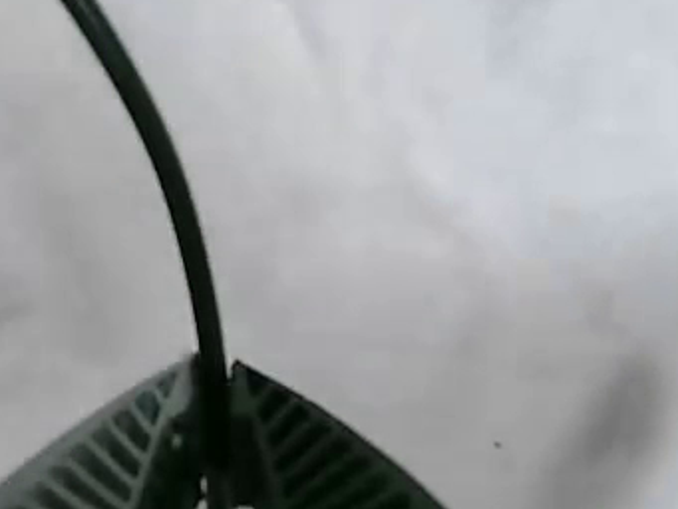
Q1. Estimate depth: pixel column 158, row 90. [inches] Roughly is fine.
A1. 5 inches

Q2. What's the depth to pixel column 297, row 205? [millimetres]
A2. 138 millimetres

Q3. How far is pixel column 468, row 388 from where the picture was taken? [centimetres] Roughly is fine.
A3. 15 centimetres

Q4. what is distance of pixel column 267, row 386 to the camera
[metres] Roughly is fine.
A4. 0.12 metres

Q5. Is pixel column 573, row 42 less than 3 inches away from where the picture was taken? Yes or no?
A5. no

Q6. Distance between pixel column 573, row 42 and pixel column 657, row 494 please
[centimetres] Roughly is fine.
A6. 8 centimetres

